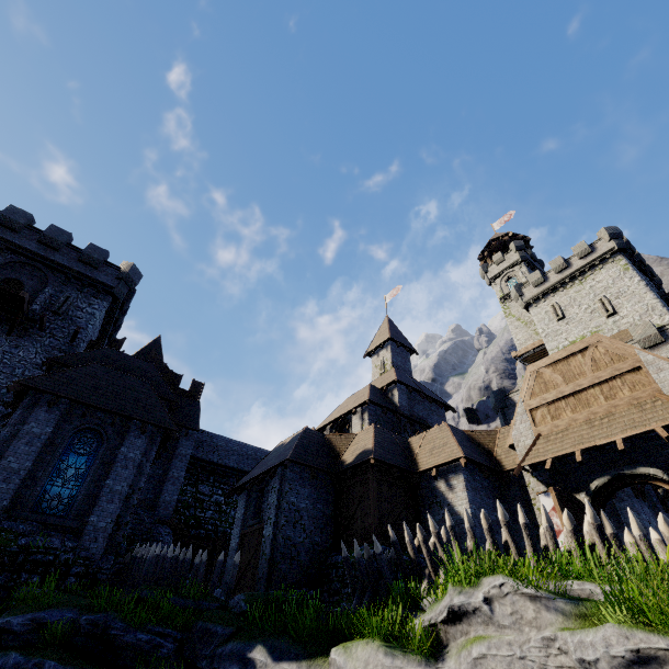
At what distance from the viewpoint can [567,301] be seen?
38034mm

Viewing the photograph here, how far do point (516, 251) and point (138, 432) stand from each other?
50.3 metres

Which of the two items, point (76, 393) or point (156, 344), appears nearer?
point (76, 393)

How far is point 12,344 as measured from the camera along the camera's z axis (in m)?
20.7

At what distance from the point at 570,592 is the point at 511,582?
4.17 feet

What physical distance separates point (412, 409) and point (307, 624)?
1992 centimetres

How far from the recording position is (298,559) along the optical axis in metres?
15.9

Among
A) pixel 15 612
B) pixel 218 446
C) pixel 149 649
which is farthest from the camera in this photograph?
pixel 218 446

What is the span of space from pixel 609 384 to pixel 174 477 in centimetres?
2380

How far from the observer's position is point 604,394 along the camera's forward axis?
13.5 meters

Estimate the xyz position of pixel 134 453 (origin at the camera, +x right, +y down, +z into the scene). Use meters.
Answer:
(-9.56, 5.70, 16.49)

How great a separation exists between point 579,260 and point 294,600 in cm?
4232

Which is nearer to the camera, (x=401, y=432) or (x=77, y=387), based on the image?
(x=77, y=387)

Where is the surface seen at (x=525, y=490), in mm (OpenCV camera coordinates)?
(9204, 7553, 17009)

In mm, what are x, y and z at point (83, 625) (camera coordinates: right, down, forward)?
(-7013, 8154, 9590)

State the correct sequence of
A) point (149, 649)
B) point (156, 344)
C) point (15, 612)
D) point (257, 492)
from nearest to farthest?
point (149, 649) → point (15, 612) → point (257, 492) → point (156, 344)

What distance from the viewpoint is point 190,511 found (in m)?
28.0

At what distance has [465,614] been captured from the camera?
6594 mm

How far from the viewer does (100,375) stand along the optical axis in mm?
18439

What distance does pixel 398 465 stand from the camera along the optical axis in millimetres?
17840

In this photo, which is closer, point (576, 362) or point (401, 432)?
point (576, 362)

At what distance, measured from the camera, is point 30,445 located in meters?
14.3

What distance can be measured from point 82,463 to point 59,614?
22.6 feet
